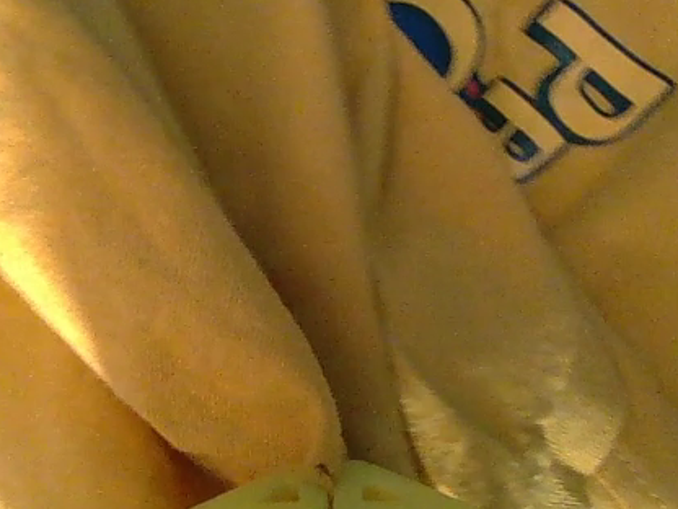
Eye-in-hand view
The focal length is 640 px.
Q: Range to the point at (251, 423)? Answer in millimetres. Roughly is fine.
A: Roughly 93 millimetres from the viewpoint.
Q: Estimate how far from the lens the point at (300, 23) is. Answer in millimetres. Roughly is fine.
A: I'd estimate 115 millimetres.
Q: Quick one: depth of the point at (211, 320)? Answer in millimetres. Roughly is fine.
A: Looks like 91 millimetres.
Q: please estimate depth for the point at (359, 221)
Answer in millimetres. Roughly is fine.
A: The camera is 106 millimetres from the point at (359, 221).
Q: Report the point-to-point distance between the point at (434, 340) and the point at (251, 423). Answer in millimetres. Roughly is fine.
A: Roughly 34 millimetres in a straight line.
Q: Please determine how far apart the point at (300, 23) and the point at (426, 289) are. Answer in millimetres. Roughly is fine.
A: roughly 53 millimetres
